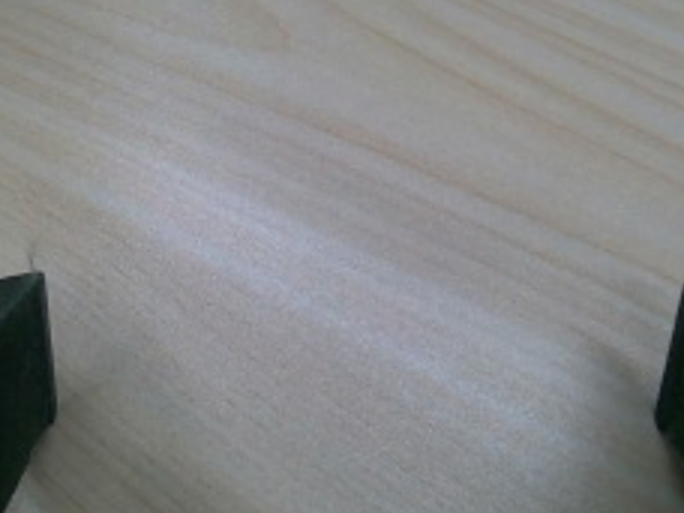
How far does point <286, 163> lie from the point of view of this shot? Answer: The distance from the camera to point <286, 163> comes out to 119 millimetres.
does the camera sit more than 60 millimetres from point <454, 385> Answer: Yep.
Determine whether point <493, 433> is positioned farther from the camera than point <391, 73>. Answer: Nope.
How far from the camera would you say point <94, 511> is? Answer: The scene depth at point <94, 511> is 90 millimetres.
does the camera sit more than 190 millimetres from point <622, 199> Answer: Nope.
